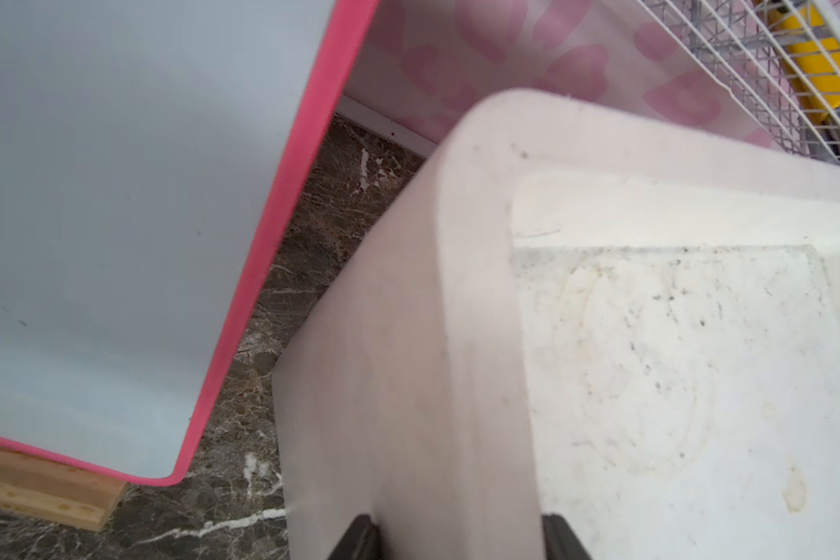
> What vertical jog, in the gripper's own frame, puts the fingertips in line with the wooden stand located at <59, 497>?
Down 6.9cm.
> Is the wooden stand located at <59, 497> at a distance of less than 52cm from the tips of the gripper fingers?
Yes.
